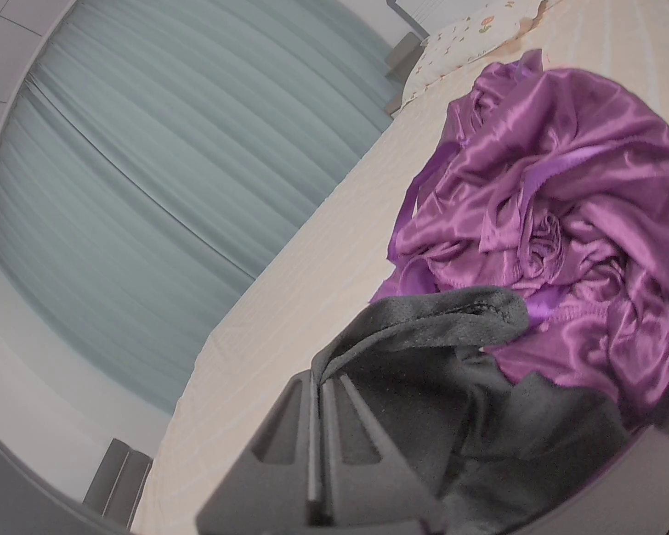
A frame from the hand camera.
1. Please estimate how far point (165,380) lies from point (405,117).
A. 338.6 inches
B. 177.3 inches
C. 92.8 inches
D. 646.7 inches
C
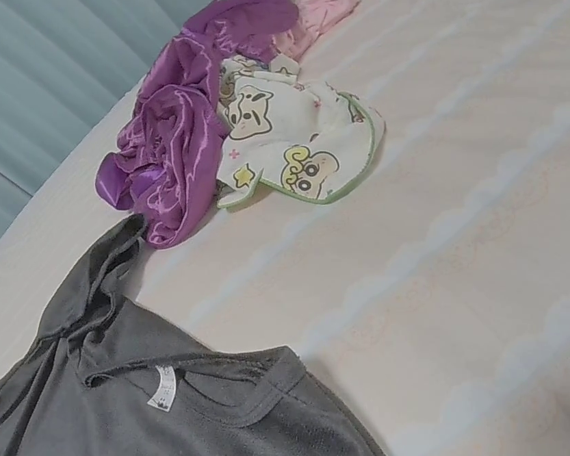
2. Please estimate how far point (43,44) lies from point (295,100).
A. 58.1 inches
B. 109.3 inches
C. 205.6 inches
A
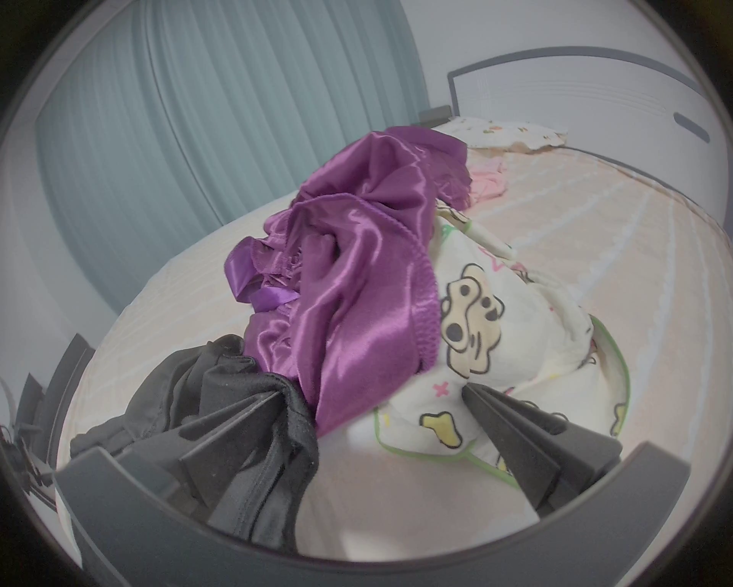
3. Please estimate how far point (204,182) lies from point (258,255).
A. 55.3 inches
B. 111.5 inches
A
